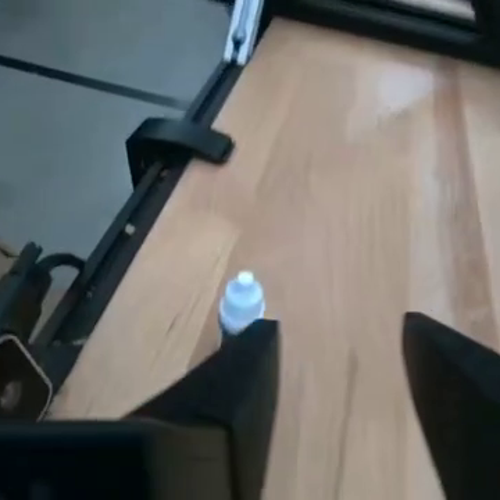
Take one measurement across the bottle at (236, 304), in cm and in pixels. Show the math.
True span ≈ 1.9 cm
Endpoints: (220, 316), (261, 287)
Span in the image = √((261 − 220)² + (316 − 287)²) = 50 px
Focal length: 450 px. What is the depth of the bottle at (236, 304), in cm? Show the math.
Depth = focal length × true span / span in the image = 450 × 1.9 / 50 = 17.1 cm
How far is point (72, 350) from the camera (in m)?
0.185
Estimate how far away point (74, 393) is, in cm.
17.4
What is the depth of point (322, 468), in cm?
17.0
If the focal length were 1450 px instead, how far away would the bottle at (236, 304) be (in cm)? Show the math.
Depth = focal length × true span / span in the image = 1450 × 1.9 / 50 = 55.1 cm
